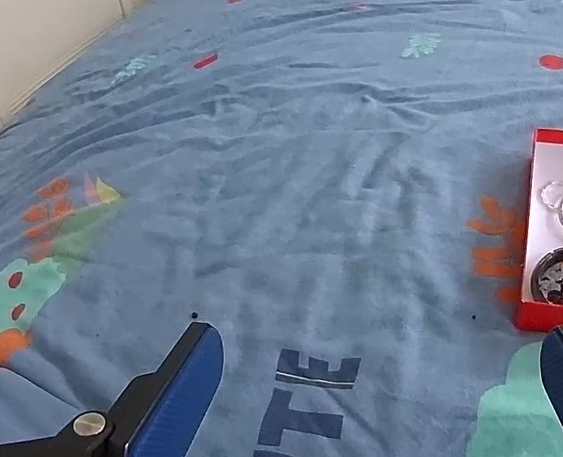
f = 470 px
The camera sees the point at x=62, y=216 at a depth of 0.54 m.
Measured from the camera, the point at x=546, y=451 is 0.23 m away.
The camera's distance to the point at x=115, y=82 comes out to 0.80 m.
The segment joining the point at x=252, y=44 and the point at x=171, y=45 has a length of 0.20 m.
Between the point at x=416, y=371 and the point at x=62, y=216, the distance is 0.45 m.
